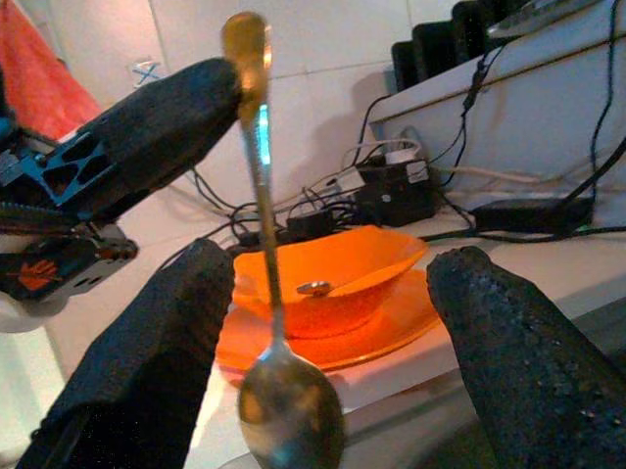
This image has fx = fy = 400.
> camera to the small spoon at (314, 288) distance pls
A rough figure will do. Write numbers in words.
twenty-five centimetres
> Give the depth of the spot at pixel (197, 105) relative to the camera. A rough figure will do. Write numbers in words.
fourteen centimetres
> Is the spot at pixel (599, 157) less than 30 centimetres away from where the picture was taken?
nope
